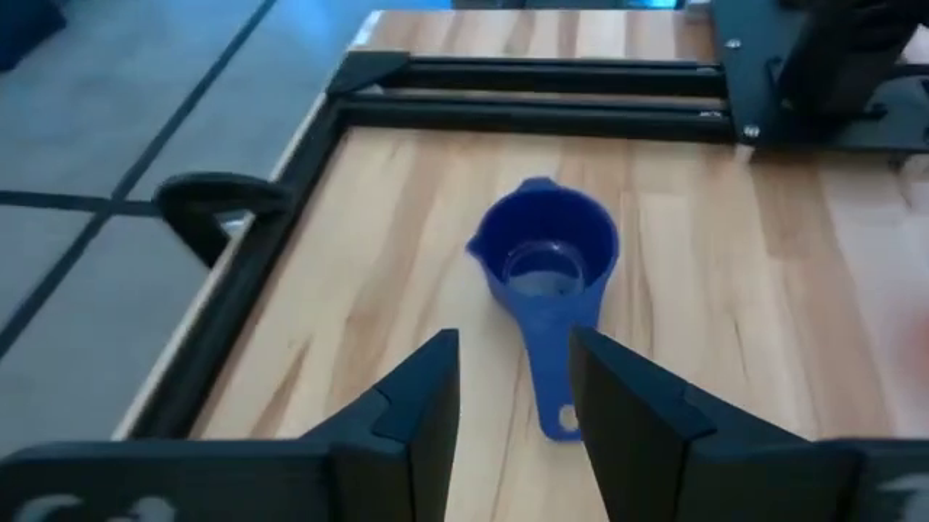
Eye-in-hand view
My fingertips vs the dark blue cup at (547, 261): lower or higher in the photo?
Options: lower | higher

lower

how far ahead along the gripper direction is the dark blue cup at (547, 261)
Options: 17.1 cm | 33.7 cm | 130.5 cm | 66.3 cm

17.1 cm

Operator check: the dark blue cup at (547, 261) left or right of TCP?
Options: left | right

right

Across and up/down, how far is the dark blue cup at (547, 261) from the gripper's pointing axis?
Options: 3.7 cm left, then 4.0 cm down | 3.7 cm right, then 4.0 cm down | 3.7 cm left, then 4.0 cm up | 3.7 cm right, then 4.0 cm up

3.7 cm right, then 4.0 cm down

